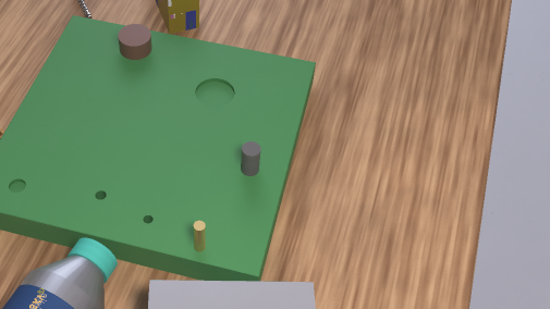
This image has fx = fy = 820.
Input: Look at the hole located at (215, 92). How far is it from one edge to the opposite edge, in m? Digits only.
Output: 0.03
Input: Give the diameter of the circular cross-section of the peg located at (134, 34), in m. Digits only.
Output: 0.03
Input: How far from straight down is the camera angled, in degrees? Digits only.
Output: 39
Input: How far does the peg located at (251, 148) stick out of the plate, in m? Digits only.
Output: 0.02
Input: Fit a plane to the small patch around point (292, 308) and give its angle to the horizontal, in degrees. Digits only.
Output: 0
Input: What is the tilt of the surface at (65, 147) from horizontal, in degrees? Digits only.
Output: 0
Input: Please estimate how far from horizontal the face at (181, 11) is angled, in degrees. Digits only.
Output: 90
